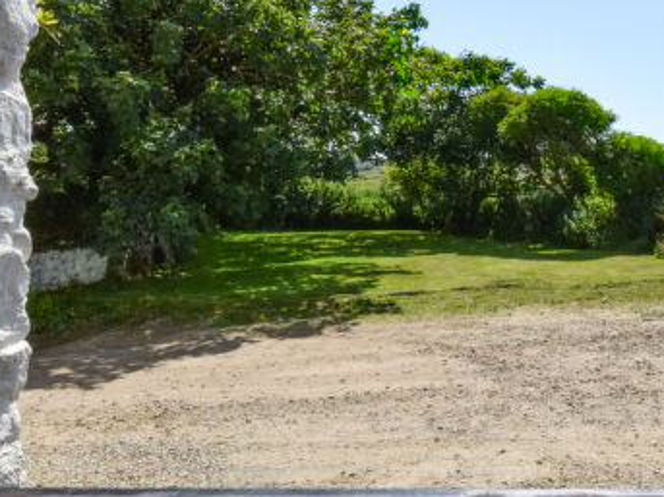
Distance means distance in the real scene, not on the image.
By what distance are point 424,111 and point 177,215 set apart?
10.3 m

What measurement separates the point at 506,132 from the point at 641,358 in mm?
10912

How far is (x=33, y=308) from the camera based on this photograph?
972cm

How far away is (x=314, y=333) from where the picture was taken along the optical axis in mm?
8053

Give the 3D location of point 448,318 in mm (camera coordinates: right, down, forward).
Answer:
(1359, 784, 8339)

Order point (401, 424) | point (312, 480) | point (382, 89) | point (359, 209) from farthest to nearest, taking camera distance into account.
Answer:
point (359, 209) > point (382, 89) > point (401, 424) > point (312, 480)

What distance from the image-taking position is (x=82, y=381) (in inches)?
267

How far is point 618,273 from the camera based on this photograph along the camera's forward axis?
438 inches

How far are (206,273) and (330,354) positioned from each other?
5901 mm

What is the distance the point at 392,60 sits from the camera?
494 inches

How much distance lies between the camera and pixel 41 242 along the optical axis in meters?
11.3

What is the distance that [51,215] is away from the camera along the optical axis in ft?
35.7

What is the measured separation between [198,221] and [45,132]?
2095mm

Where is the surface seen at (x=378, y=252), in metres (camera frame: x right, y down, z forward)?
(1.05, 0.05, 15.53)

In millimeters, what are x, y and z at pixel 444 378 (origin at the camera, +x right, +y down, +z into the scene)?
(946, 1050, 6023)

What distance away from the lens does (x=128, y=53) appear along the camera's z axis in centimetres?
970

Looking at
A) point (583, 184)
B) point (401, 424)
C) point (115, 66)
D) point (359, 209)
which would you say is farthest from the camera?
point (359, 209)

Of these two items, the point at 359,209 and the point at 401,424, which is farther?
the point at 359,209

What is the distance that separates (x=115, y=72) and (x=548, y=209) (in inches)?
391

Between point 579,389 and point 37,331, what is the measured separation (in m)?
6.02

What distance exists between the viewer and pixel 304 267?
13275 mm

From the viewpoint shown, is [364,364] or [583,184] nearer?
[364,364]

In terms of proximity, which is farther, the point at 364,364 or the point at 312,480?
the point at 364,364
